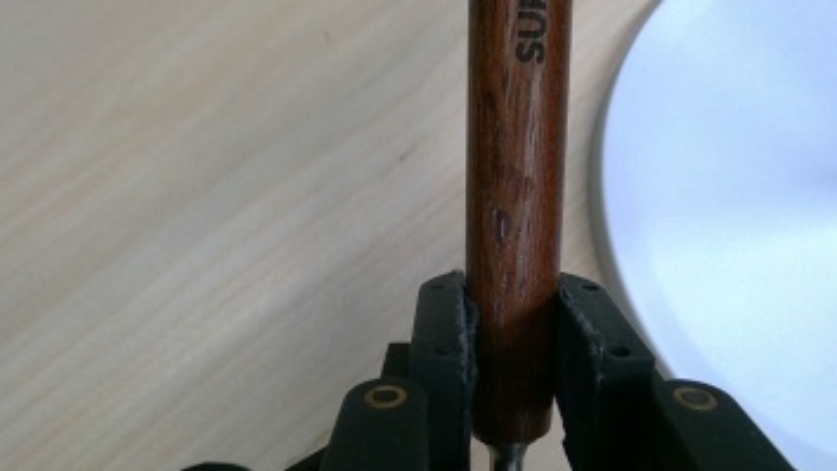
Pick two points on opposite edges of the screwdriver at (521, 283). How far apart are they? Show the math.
Actual size ≈ 1.6 cm
Edge pixels: (467, 283), (557, 284)
Size in pixels = √((557 − 467)² + (284 − 283)²) = 90 px
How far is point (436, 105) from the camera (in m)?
0.187
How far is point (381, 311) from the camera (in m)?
0.172
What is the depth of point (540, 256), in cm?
8.5
